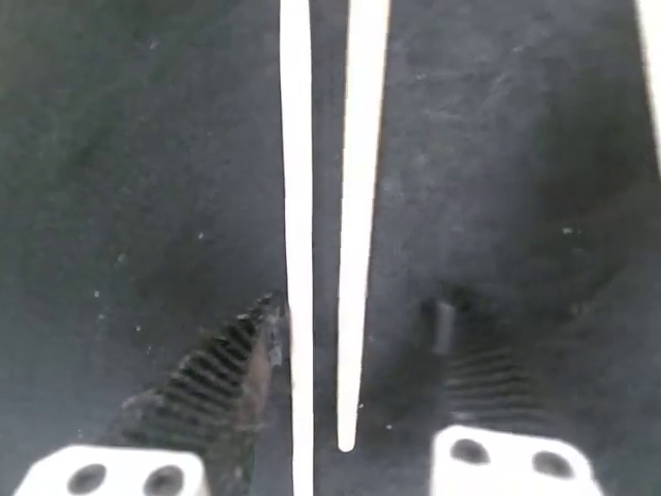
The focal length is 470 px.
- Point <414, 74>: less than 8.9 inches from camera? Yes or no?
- yes
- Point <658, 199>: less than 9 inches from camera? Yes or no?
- yes
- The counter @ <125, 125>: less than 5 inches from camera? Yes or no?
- yes
